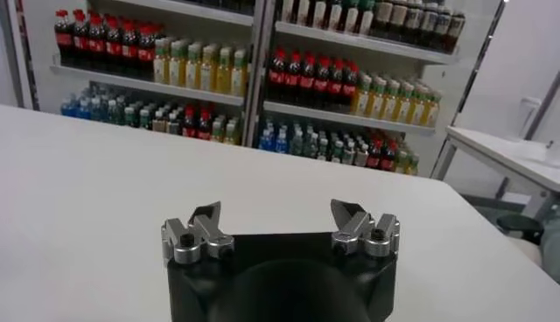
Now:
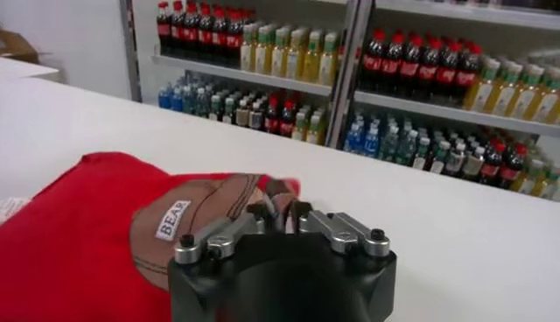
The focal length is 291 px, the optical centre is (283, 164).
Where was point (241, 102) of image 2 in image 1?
[156, 114]
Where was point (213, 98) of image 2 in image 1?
[127, 110]
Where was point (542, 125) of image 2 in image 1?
[403, 125]
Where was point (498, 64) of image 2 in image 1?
[370, 79]
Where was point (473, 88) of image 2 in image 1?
[355, 98]
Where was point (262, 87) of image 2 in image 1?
[177, 98]
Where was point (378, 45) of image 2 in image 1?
[280, 62]
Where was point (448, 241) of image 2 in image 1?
[328, 199]
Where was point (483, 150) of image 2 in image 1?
[367, 146]
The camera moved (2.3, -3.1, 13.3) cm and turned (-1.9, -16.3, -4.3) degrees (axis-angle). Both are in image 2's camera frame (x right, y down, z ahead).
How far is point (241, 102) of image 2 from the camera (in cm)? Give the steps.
Same point in image 1: (156, 114)
Lens distortion: small
With the camera's turn undone = (156, 114) rotated by (1.9, 16.3, 4.3) degrees = (249, 102)
Parallax in x = 249 - 241 = 8 px, too small to triangulate
Depth by eye ≈ 139.2 cm
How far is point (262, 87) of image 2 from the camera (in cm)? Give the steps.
Same point in image 1: (177, 98)
Lens distortion: small
With the camera's turn undone = (177, 98) rotated by (1.9, 16.3, 4.3) degrees = (269, 87)
Parallax in x = 269 - 262 = 7 px, too small to triangulate
Depth by eye ≈ 157.3 cm
